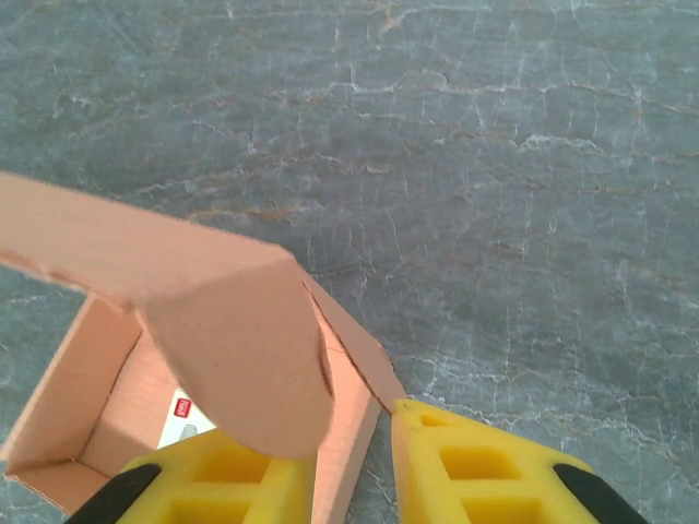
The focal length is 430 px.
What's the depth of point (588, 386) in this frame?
Estimated at 190 millimetres.

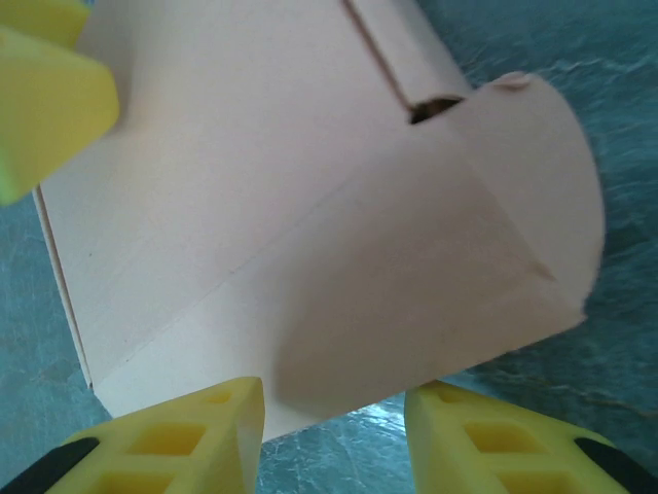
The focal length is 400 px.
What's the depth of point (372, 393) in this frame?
Estimated at 85 millimetres.

